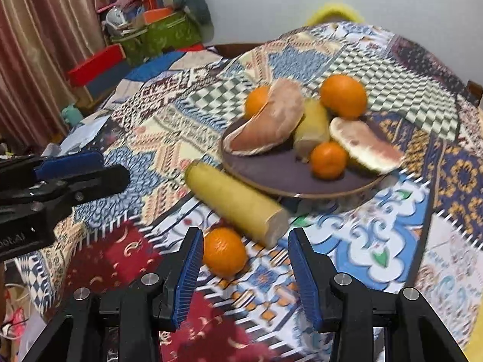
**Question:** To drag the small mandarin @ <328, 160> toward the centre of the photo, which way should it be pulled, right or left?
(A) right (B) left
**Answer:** (B) left

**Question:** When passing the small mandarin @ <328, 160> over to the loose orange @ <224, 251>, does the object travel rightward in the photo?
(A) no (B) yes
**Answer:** (A) no

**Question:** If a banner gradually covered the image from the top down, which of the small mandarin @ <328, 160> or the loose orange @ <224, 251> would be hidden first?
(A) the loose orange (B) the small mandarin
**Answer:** (B) the small mandarin

